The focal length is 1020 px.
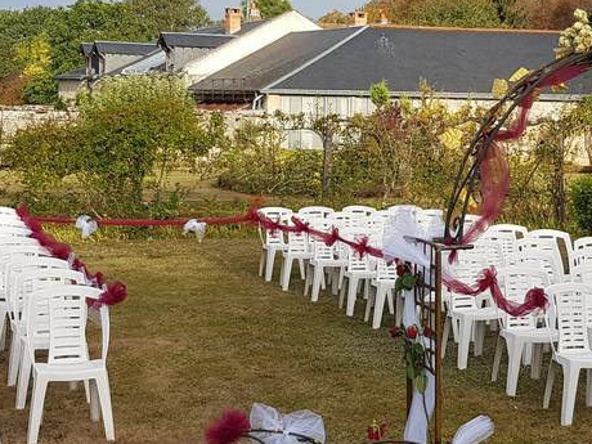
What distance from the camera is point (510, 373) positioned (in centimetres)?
771

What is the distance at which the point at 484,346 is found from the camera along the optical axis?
31.4 feet

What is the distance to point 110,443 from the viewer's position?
260 inches

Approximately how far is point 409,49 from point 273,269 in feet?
74.0

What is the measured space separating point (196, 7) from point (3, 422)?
59.4 metres

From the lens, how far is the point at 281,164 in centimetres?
1958

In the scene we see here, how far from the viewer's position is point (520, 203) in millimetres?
15036

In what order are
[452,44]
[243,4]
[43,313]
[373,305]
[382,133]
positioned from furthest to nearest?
[243,4] > [452,44] > [382,133] > [373,305] > [43,313]

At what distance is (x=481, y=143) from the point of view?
15.6 feet

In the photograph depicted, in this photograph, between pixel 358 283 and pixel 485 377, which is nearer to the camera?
pixel 485 377

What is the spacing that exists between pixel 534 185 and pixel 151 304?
7143 mm

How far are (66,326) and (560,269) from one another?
4.49 metres

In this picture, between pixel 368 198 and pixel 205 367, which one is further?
pixel 368 198

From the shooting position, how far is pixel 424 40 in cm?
3480

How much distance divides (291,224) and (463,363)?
375cm

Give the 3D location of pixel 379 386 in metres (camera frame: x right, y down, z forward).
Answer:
(0.64, 1.26, 7.89)

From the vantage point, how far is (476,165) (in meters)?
4.64

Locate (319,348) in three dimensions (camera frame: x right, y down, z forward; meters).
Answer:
(0.21, 1.12, 9.14)

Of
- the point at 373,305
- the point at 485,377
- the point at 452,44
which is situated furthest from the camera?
the point at 452,44

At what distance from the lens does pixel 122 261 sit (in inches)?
533

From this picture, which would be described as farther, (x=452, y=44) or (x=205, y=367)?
(x=452, y=44)

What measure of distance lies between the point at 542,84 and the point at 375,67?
2815 cm

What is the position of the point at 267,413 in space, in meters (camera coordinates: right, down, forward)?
(-0.11, 0.70, 3.80)
